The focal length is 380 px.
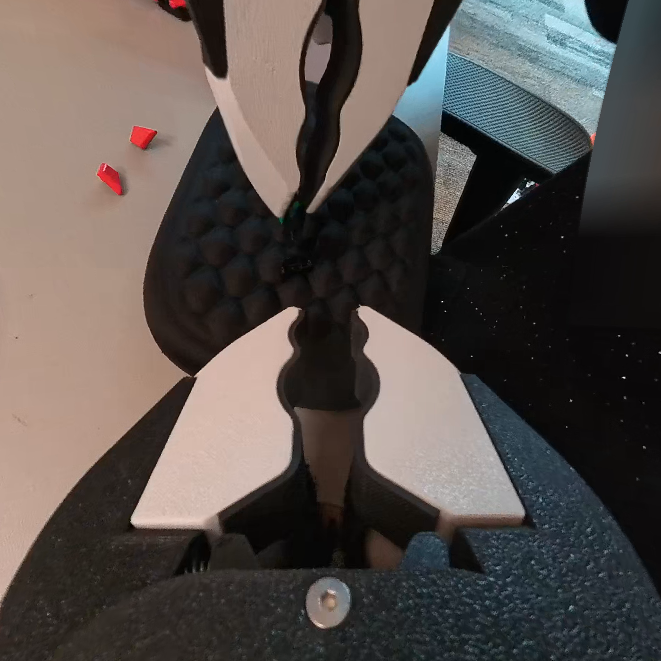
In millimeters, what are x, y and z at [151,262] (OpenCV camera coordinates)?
(-73, -28, 157)

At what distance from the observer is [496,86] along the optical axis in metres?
0.360

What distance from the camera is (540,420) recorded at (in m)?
0.171

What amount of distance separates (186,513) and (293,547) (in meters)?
0.094

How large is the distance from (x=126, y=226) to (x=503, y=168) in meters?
0.338

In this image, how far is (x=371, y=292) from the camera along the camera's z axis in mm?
173

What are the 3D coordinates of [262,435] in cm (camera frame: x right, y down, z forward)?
(-1.4, 2.2, 7.8)

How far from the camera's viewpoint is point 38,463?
0.133 m

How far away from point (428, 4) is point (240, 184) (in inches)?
3.93

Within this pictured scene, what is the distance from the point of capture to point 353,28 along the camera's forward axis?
11.0 cm

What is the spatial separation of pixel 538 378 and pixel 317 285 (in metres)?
0.115

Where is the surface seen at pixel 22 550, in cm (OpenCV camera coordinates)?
(-10.0, 7.2, 12.2)

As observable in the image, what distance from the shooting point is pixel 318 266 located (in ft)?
0.565

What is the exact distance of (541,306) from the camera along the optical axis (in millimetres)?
199

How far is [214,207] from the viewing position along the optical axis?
0.169 meters

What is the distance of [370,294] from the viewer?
17.3 centimetres
